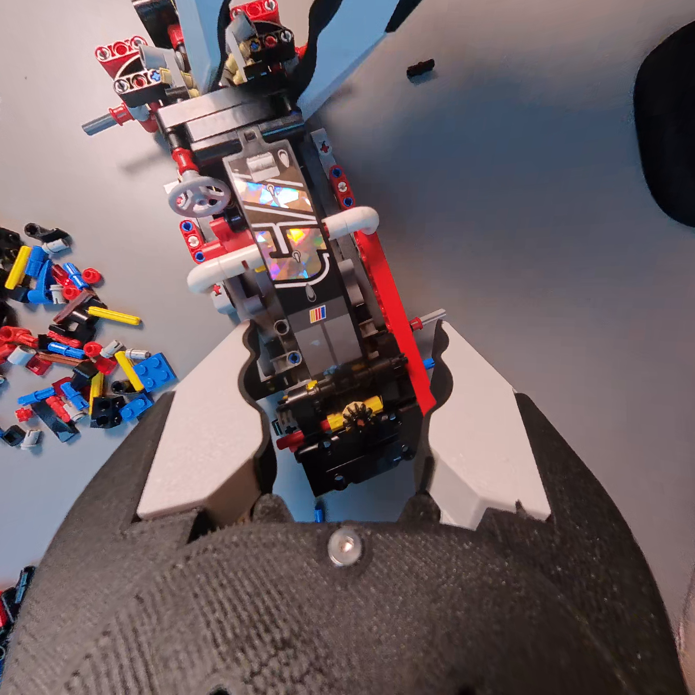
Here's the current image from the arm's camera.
camera-to-pixel <6, 104> distance ... 15.3 cm
pixel <620, 209> depth from viewpoint ... 18.8 cm
Euclidean pixel <133, 126>–pixel <620, 209> ... 29.6 cm
nearest pick (pixel <437, 368>, pixel <539, 354>) ... Pixel <437, 368>
farther object (pixel <462, 39> | pixel <342, 447>) ... Pixel <462, 39>
pixel <133, 126> depth ... 16.0 cm
